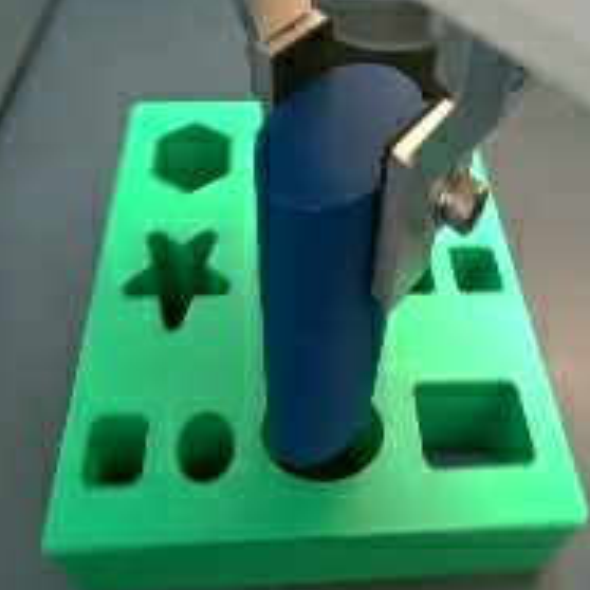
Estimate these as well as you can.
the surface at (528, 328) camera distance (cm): 26
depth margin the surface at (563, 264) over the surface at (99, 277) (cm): 8
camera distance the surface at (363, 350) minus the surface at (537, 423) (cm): -8
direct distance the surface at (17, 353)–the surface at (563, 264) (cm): 36
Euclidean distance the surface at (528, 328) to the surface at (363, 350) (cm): 15
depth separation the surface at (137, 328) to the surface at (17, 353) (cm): 5
